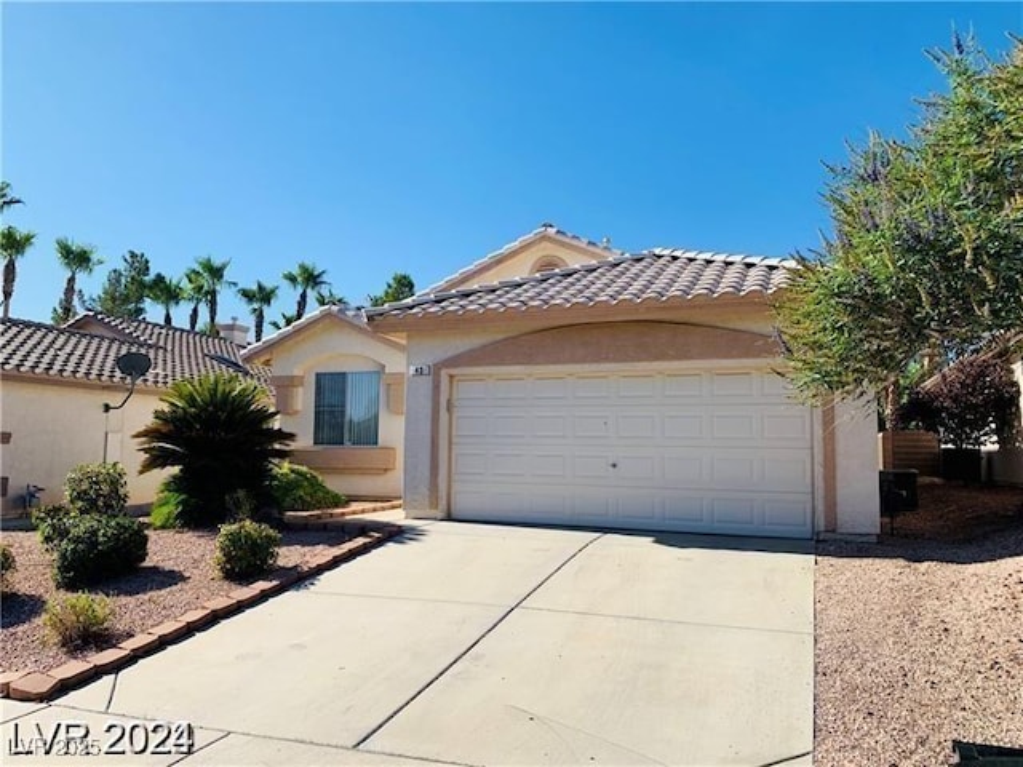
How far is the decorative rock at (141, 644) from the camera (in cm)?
604.7
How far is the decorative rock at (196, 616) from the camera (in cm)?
666.2
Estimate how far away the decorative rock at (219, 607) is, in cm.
700.8
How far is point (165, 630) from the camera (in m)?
6.352
